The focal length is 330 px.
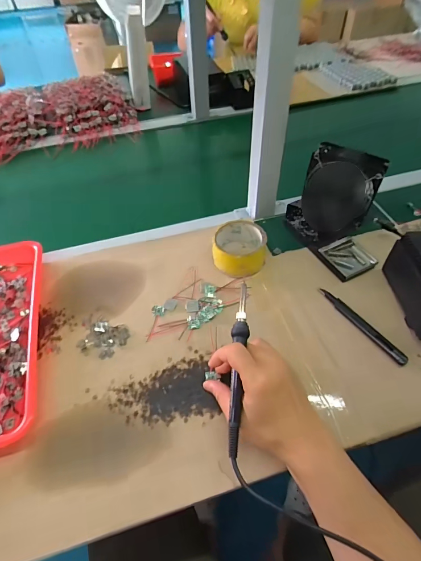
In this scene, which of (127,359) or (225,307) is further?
(225,307)

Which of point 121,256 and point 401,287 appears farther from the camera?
point 121,256

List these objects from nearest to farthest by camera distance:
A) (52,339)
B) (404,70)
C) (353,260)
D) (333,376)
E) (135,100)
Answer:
(333,376) → (52,339) → (353,260) → (135,100) → (404,70)

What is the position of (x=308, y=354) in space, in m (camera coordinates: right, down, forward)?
(0.133, 0.100, 0.447)

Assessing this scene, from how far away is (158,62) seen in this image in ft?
3.532

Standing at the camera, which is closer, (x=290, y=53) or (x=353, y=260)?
(x=290, y=53)

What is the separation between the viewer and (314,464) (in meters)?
0.334

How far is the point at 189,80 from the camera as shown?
87.0cm

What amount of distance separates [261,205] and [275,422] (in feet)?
1.281

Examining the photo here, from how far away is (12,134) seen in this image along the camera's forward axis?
2.750 feet

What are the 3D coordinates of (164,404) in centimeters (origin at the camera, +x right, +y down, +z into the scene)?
(-5.8, 15.6, 41.3)

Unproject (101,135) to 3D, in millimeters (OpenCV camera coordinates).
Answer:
(-289, -386, 872)

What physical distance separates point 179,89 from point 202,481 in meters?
1.107

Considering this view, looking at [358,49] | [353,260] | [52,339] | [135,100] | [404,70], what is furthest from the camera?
[358,49]

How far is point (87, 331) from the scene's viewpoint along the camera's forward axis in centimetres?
48.3

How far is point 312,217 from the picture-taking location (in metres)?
0.597

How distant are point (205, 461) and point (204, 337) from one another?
0.158 metres

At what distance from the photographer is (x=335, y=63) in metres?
1.132

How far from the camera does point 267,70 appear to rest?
1.432ft

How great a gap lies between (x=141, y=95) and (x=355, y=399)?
0.935 m

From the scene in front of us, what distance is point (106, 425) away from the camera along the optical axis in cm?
40.0

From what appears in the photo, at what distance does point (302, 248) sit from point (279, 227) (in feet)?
0.221

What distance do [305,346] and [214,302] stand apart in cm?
14.7
